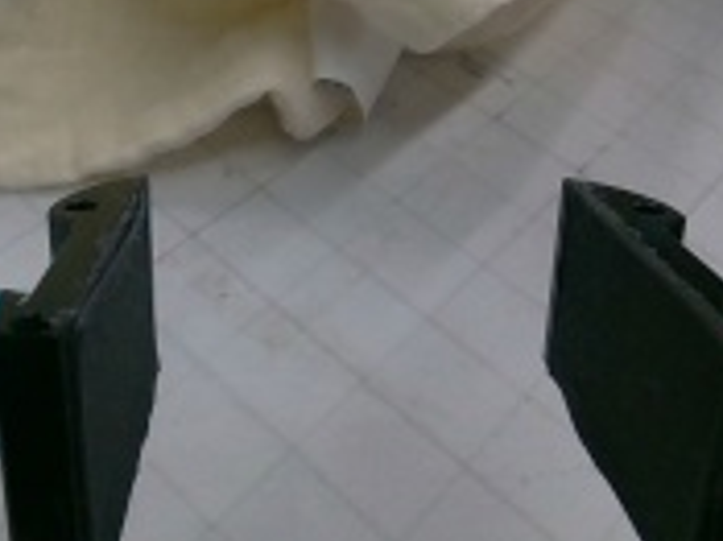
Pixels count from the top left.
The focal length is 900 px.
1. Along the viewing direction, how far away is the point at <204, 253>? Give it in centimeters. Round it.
19 centimeters
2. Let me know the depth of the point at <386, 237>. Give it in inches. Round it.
8 inches
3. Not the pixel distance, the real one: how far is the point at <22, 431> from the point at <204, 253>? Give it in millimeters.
115 millimeters
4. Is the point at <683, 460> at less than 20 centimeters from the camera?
Yes
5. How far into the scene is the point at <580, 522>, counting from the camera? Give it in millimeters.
165 millimeters
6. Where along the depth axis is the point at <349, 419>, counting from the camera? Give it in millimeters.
169 millimeters
